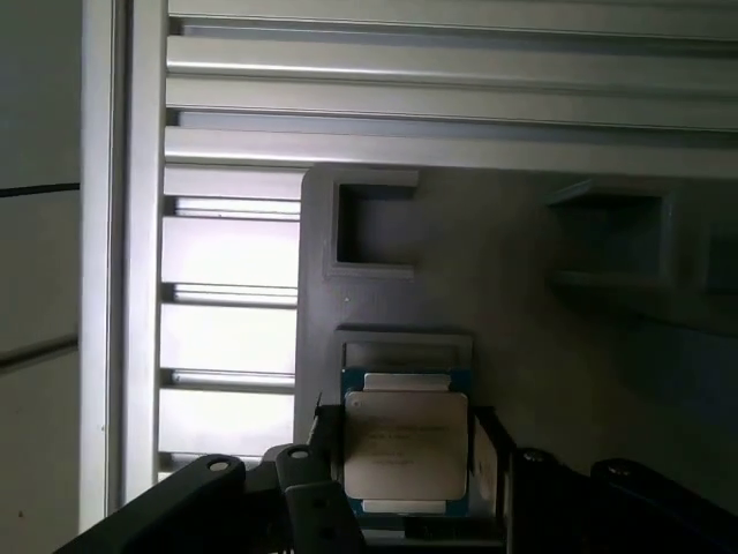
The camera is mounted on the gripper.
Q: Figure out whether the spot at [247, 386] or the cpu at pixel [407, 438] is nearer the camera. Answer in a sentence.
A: In the comparison between the cpu at pixel [407, 438] and the spot at [247, 386], the closer to the camera is the cpu at pixel [407, 438].
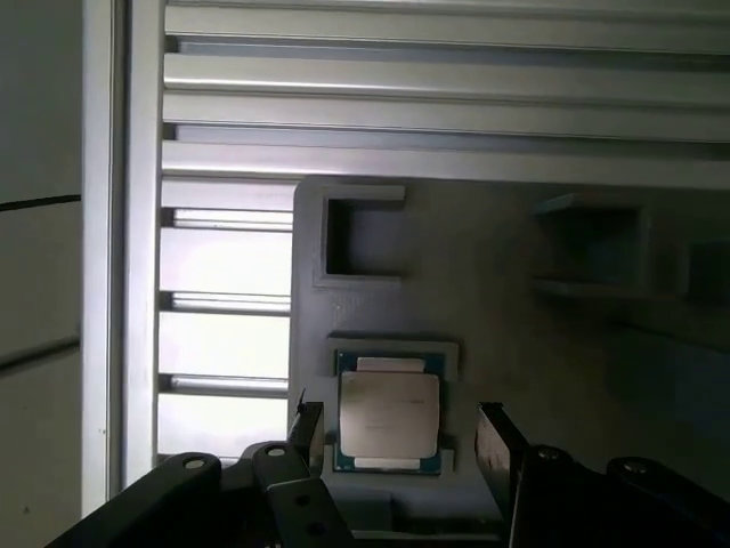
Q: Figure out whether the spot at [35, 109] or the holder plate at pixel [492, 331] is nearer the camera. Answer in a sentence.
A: In the comparison between the holder plate at pixel [492, 331] and the spot at [35, 109], the closer to the camera is the holder plate at pixel [492, 331].
